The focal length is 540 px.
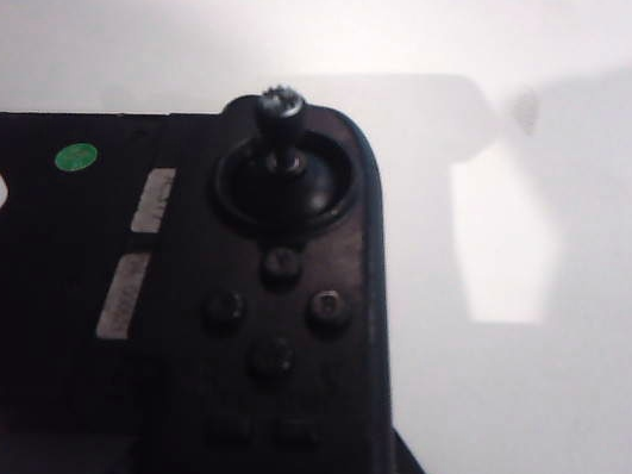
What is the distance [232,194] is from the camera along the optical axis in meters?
0.102

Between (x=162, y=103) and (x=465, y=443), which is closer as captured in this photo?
(x=465, y=443)

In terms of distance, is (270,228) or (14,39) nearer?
(270,228)

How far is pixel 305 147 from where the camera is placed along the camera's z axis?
0.356ft

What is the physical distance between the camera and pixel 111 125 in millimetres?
135

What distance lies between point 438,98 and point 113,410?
0.131m

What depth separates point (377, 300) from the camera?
88 millimetres

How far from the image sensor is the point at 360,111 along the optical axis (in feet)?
0.559

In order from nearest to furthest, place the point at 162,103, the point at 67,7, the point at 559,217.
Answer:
the point at 559,217 → the point at 162,103 → the point at 67,7

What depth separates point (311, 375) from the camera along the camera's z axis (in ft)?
0.264

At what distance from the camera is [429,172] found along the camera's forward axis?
158 mm

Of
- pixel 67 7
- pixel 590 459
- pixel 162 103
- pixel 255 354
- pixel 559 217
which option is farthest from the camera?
pixel 67 7

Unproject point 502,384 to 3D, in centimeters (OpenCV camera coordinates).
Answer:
(4.3, 3.4, 12.7)

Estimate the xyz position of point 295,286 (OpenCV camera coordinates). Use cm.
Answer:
(-0.3, 0.8, 9.0)

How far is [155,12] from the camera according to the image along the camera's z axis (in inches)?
7.83

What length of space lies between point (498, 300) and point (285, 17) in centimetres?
12.6

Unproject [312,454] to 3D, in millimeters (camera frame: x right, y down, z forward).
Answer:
(0, 29, 74)

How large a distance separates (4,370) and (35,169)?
0.050 meters

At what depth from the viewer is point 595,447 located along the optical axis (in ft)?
0.391

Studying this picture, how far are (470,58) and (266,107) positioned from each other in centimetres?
11.7

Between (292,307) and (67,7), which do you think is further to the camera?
(67,7)

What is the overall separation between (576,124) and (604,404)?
0.085m

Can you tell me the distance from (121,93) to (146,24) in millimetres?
35
